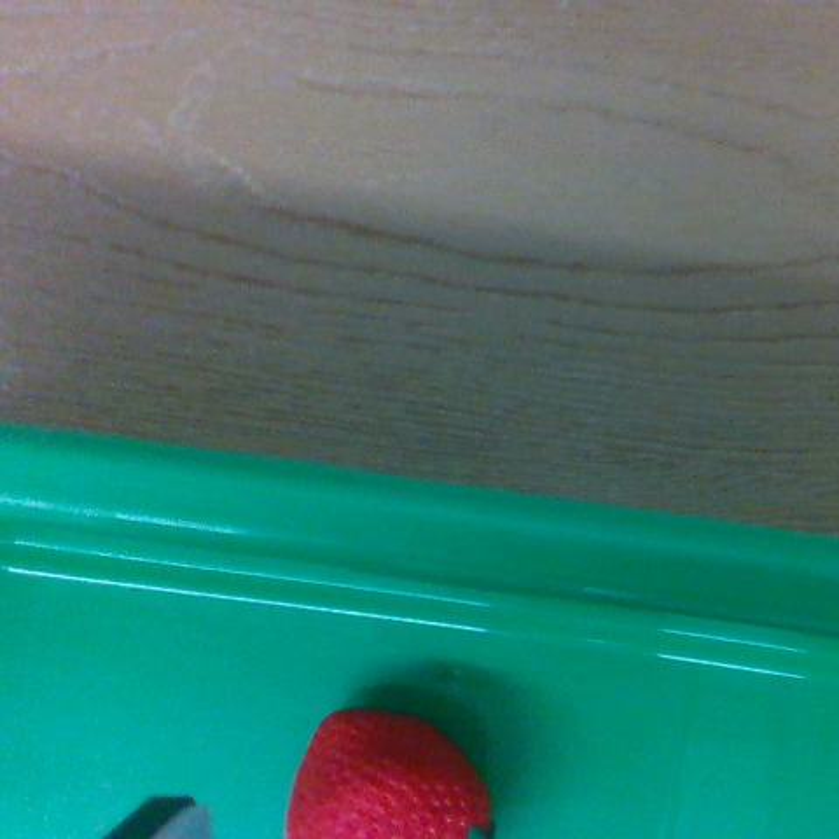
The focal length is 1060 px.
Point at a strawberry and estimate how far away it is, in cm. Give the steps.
Pixel: (388, 778)
Endpoints: (298, 773), (479, 773)
Size in pixels = 479 - 298 = 181 px
Actual size: about 4.1 cm
Distance = focal length * actual size / size in pixels = 1060 * 4.1 / 181 = 24.0 cm
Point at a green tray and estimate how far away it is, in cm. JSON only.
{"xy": [736, 586], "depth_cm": 14.4}
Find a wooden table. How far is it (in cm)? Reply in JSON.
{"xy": [560, 264], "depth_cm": 27.8}
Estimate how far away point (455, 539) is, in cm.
14.6
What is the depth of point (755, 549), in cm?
14.5
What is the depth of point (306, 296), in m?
0.277
